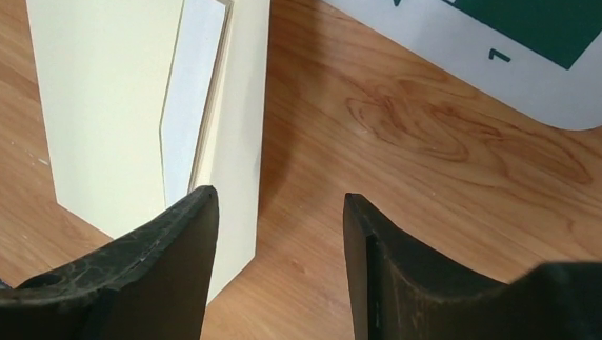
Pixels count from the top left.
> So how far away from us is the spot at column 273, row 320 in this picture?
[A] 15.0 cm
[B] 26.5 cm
[B] 26.5 cm
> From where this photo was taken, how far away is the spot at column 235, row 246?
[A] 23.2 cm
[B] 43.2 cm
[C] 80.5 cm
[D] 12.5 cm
[A] 23.2 cm
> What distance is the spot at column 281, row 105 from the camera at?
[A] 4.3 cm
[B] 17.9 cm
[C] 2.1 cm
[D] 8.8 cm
[B] 17.9 cm
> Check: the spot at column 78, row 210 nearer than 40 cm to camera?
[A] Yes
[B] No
[A] Yes
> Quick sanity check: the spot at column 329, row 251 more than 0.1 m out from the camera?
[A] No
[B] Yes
[B] Yes
